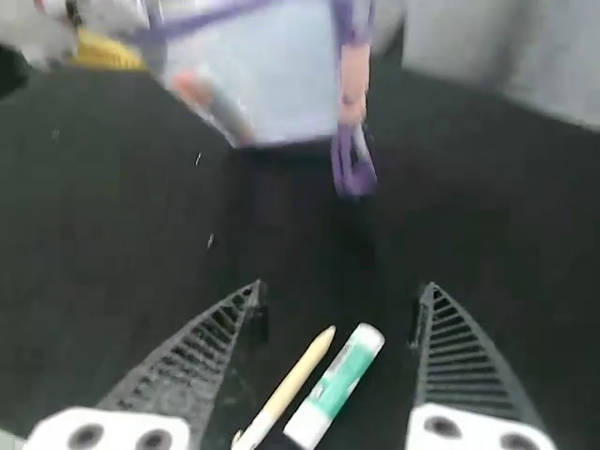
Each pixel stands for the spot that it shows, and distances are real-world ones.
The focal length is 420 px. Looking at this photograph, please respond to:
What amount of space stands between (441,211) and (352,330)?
0.12 metres

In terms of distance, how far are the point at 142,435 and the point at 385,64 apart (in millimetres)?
468

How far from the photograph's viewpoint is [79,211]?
0.38m

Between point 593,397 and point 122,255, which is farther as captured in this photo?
point 122,255

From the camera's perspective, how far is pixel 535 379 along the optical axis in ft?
0.85

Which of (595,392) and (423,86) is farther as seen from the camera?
(423,86)

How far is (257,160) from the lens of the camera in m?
0.40

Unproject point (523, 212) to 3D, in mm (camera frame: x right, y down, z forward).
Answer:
(178, -7, 333)

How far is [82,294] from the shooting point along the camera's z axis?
325 millimetres

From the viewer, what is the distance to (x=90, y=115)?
46.3 cm

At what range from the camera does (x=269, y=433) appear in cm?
25.2

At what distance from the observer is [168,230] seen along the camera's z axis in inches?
14.04

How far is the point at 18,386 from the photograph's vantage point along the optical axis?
285 millimetres

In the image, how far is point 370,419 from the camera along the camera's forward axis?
0.832ft

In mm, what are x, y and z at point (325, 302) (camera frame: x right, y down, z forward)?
(22, 58, 303)

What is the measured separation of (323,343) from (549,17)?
0.43m

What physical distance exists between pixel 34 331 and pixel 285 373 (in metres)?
0.19

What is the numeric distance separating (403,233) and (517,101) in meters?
0.20

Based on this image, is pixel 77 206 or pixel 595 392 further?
pixel 77 206

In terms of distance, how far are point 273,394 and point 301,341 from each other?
0.125 feet

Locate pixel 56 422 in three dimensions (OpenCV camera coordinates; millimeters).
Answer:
(-42, 35, 74)
